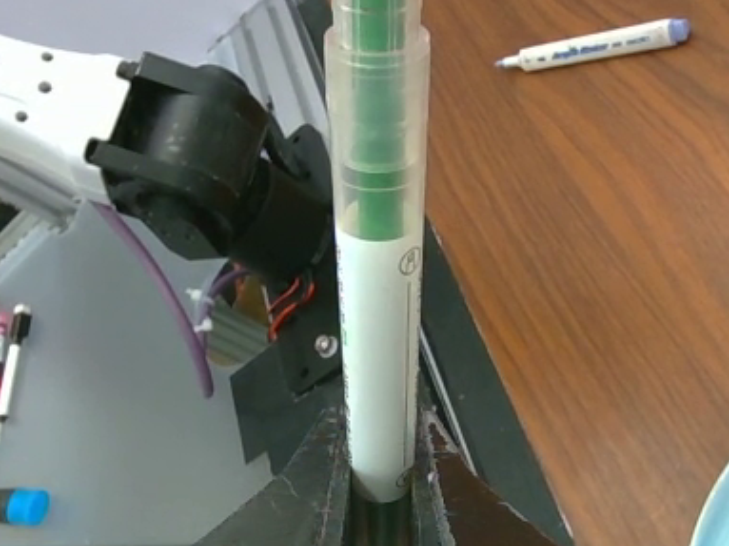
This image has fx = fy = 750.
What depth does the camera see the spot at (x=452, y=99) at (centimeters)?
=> About 47.2 cm
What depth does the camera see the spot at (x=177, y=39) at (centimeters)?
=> About 68.6 cm
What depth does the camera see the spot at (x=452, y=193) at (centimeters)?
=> About 43.8 cm
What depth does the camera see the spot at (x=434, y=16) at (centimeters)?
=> About 52.0 cm
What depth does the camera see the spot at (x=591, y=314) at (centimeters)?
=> About 34.7 cm
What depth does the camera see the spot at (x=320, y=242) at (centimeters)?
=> About 45.9 cm
